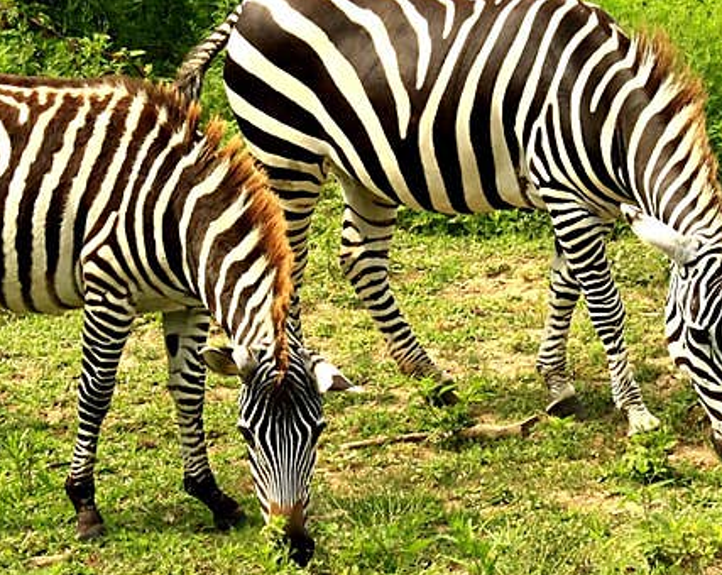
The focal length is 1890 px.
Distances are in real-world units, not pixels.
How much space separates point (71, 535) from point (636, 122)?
2.53 meters

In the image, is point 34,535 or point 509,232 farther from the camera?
point 509,232

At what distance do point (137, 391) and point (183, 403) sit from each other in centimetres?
137

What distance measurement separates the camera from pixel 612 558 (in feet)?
20.3

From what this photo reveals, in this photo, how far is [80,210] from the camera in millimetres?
6358

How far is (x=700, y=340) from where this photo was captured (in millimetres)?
6709

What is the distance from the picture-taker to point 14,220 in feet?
21.0

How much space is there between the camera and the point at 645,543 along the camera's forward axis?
6.23 metres

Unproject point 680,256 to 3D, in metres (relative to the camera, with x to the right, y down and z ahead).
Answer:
(1.13, -0.11, 6.75)

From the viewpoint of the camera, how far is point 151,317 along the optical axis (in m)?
8.90

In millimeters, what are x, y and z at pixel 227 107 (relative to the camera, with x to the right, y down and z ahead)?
(-739, -997, 10443)

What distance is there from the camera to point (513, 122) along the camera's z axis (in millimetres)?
7329

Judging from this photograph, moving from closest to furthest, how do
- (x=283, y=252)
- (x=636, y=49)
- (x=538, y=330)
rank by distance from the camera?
(x=283, y=252) → (x=636, y=49) → (x=538, y=330)

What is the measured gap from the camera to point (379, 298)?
798 cm

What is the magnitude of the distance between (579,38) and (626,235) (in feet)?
7.35

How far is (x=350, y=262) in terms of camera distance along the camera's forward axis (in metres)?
8.05

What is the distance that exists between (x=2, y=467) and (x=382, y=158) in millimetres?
1927

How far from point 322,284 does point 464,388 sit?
1428 millimetres

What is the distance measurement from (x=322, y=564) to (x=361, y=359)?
2.12 meters

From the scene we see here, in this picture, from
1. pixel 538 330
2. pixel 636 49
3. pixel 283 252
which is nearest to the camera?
pixel 283 252

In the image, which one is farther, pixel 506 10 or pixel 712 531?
pixel 506 10

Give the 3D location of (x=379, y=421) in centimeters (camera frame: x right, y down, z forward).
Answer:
(7, 53, 757)
